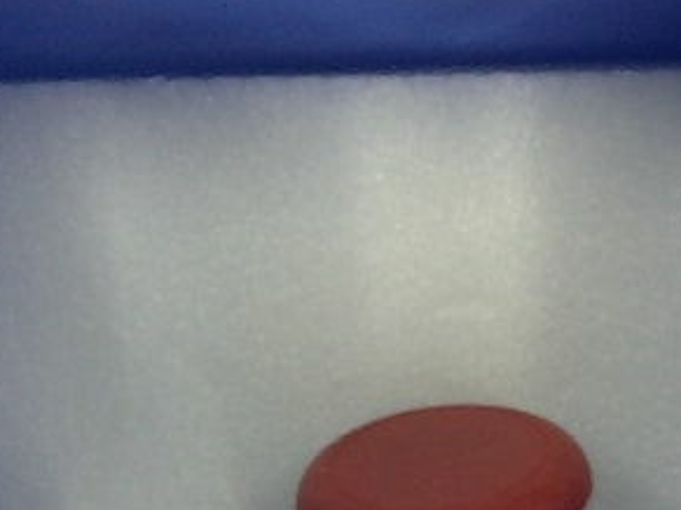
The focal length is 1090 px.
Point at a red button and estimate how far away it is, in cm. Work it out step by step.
Position in the image: (443, 497)
Edge pixels: (298, 497), (590, 497)
Span in pixels = 590 - 298 = 292 px
True span ≈ 3.9 cm
Depth = focal length · true span / span in pixels = 1090 · 3.9 / 292 = 14.6 cm
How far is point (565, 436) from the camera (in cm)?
15.4
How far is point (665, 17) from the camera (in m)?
0.141
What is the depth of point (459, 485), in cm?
14.0
